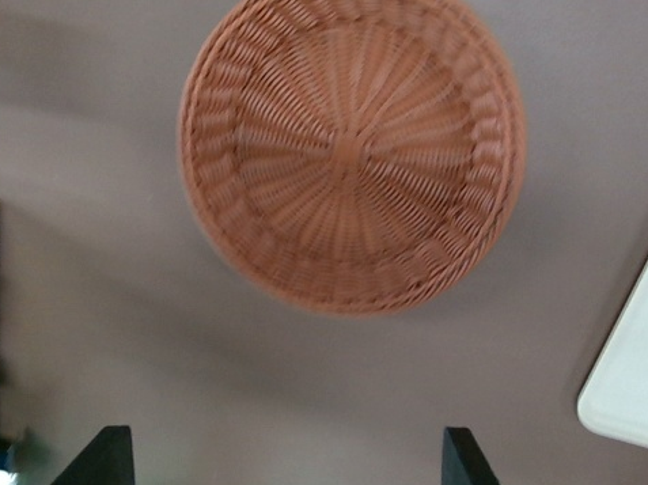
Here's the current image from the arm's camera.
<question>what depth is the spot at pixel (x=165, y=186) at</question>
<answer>In camera coordinates, the spot at pixel (x=165, y=186) has a depth of 53.6 cm.</answer>
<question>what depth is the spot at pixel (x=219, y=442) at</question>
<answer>In camera coordinates, the spot at pixel (x=219, y=442) has a depth of 62.8 cm.</answer>
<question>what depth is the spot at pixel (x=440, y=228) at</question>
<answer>In camera coordinates, the spot at pixel (x=440, y=228) has a depth of 49.1 cm.</answer>
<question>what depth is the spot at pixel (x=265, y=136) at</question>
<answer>In camera coordinates, the spot at pixel (x=265, y=136) has a depth of 49.8 cm.</answer>
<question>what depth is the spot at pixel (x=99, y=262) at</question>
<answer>In camera coordinates, the spot at pixel (x=99, y=262) has a depth of 57.6 cm.</answer>
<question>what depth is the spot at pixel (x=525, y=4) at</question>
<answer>In camera coordinates, the spot at pixel (x=525, y=4) has a depth of 43.5 cm.</answer>
